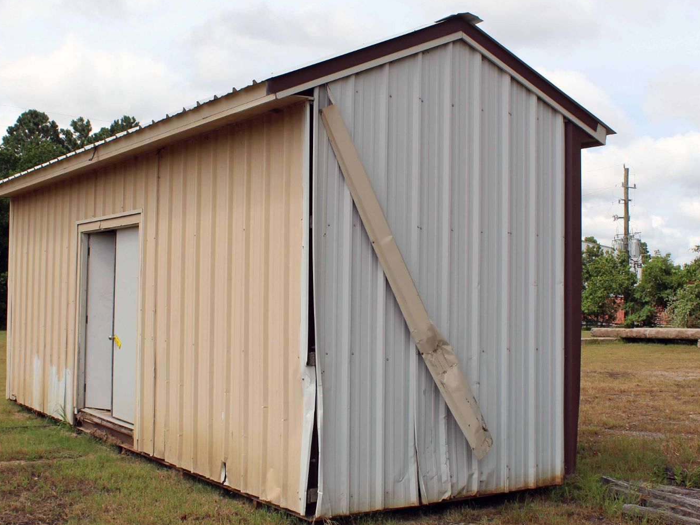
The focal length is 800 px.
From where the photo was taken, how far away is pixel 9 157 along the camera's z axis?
39.2 meters

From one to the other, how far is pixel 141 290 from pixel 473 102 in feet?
11.1

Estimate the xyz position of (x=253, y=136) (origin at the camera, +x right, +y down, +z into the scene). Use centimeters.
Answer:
(-70, -92, 575)

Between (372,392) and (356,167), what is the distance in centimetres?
151

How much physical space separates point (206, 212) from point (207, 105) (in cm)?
95

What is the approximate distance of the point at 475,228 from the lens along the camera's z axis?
6.01m

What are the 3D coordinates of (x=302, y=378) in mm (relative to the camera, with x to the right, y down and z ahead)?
(-307, 750, 5157)

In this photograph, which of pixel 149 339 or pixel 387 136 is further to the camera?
pixel 149 339

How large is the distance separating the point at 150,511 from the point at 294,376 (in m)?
1.38

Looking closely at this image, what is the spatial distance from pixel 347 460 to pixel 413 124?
7.81ft

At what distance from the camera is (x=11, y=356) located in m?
10.6

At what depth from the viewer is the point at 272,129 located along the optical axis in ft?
18.3

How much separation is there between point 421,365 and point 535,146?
2.14 metres

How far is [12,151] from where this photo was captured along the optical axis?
1584 inches

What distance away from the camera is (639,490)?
589cm

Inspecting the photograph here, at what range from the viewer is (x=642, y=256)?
42225 mm

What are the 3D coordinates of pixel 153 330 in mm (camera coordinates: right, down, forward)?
(-1733, 597, 6974)

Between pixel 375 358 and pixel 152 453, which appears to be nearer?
pixel 375 358

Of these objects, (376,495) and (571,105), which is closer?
(376,495)

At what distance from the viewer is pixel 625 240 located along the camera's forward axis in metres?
38.1

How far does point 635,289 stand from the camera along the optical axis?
1078 inches
